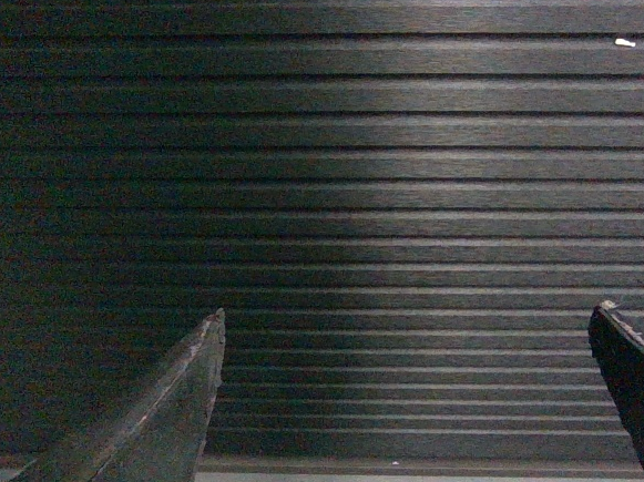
Q1. Is the small white fleck seen at (625, 43) on the gripper's right or left side?
A1. right

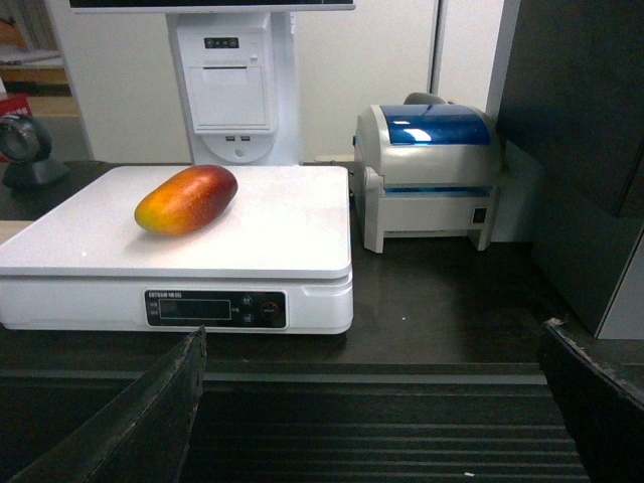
Q2. Is the mango seen at (185, 198) on the gripper's right or left side?
A2. left

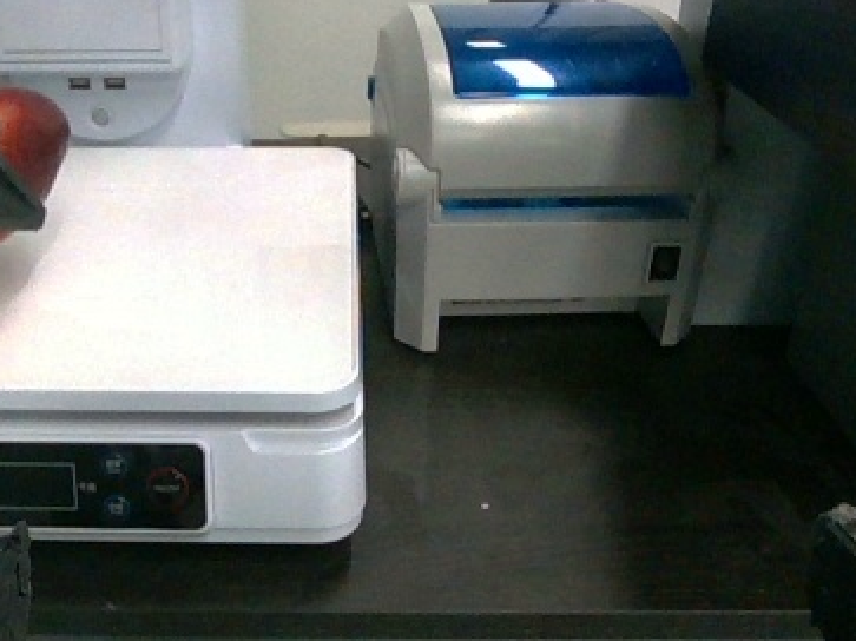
Q3. Is the white-and-blue printer seen at (552, 161) on the gripper's right or left side?
A3. right

